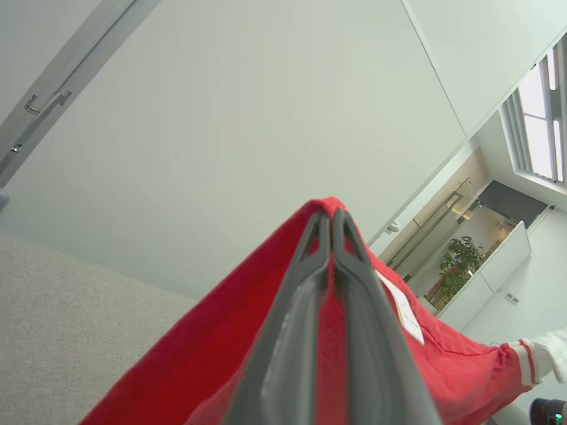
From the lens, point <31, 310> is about 33.2 centimeters away.
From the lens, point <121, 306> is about 42.6 centimeters away.
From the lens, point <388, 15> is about 69.7 centimeters away.
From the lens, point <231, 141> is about 72.1 centimeters away.
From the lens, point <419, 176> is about 98.2 centimeters away.
